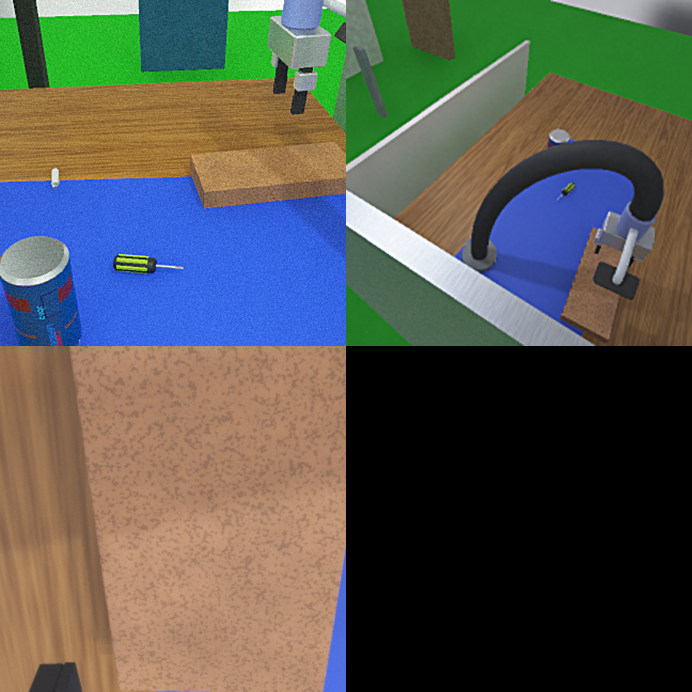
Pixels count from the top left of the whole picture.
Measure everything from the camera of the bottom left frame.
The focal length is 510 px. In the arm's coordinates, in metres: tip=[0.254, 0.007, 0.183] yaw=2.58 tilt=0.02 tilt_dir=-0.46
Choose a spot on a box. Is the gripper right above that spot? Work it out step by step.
Box: pixel (222, 507)
Where the gripper would land: (233, 463)
Offset right in the image ≈ -0.004 m
Offset up in the image ≈ -0.019 m
Image right, in the arm's axes = (cos(yaw), sin(yaw)) = (cos(2.58), sin(2.58)) = (-0.846, 0.533)
Image up, in the arm's axes = (-sin(yaw), cos(yaw)) = (-0.533, -0.846)
Move = offset right × image right + offset up × image up = -0.004 × (-0.846, 0.533) + (-0.019) × (-0.533, -0.846) = (0.014, 0.014) m
Goal = tip + move = (0.254, 0.007) + (0.014, 0.014) = (0.268, 0.021) m
Distance to move = √(0.014² + 0.014²) = 0.01980 m
Lined up (within 0.02 m)? 0.01980 < 0.02, so yes
